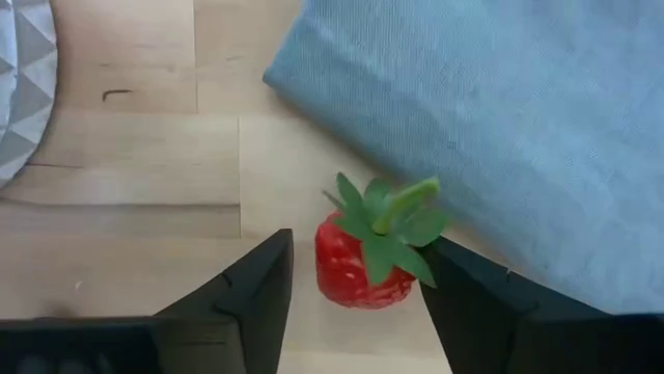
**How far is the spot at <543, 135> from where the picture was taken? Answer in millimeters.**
104 mm

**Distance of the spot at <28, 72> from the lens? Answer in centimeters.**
10.0 cm

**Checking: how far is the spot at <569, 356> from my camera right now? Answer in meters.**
0.049 m

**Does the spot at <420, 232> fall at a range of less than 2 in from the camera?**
no

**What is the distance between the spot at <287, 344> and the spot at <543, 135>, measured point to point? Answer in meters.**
0.116 m

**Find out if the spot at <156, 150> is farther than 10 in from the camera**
no

